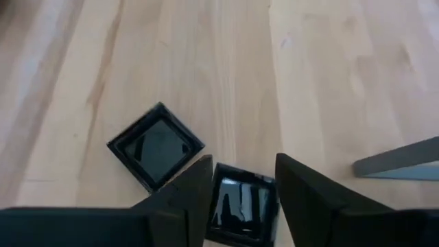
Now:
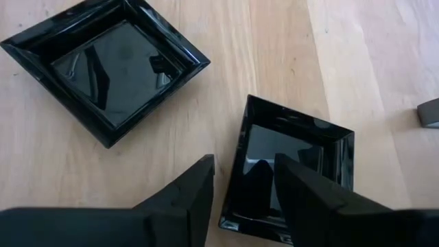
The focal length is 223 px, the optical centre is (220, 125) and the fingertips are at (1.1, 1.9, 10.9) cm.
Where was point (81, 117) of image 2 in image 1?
[139, 177]
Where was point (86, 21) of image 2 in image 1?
[142, 124]
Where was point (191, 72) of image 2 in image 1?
[195, 151]
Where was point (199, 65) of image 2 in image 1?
[199, 147]
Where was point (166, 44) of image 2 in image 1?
[181, 132]
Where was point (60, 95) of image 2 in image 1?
[129, 167]
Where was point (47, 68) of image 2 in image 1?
[123, 152]
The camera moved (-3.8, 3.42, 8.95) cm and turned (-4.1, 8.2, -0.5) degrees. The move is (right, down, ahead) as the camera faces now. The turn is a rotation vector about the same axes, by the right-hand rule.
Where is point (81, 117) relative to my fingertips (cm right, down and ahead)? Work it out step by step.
In image 1: (139, 177)
Lens distortion: small
Corrected for the turn = (139, 177) rotated by (4.1, -8.2, 0.5) degrees = (102, 162)
Parallax in y = 162 - 117 = 45 px
Pixels from centre = 162 - 125 = 37 px
Depth = (focal length * move down - pixels from centre * move ahead) / parallax = (223 * 3.42 - 37 * 8.95) / 45 = (762.66 - 331.15) / 45 = 431.51 / 45 = 9.6 cm
Right of the camera = (x - centre x) * depth / focal length = (81 - 220) * 9.6 / 223 = -6.0 cm
Down from the camera = (y - centre y) * depth / focal length = (117 - 125) * 9.6 / 223 = -0.3 cm
From the fingertips = (right, down, depth) - fingertips = (-6.0, -0.3, 9.6) - (1.1, 1.9, 10.9) = (-7.1, -2.2, -1.3) cm
Between the fingers? no
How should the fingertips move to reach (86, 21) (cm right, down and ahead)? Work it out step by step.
In image 1: (142, 124)
Lens distortion: small
Corrected for the turn = (142, 124) rotated by (4.1, -8.2, 0.5) degrees = (104, 107)
Parallax in y = 107 - 21 = 86 px
Pixels from centre = 107 - 125 = -18 px
Depth = (focal length * move down - pixels from centre * move ahead) / parallax = (223 * 3.42 - (-18) * 8.95) / 86 = (762.66 - (-161.1)) / 86 = 923.76 / 86 = 10.7 cm
Right of the camera ≈ -6.6 cm
Down from the camera ≈ -5.0 cm
From the fingertips = (right, down, depth) - fingertips = (-6.6, -5.0, 10.7) - (1.1, 1.9, 10.9) = (-7.7, -6.9, -0.2) cm
Between the fingers? no
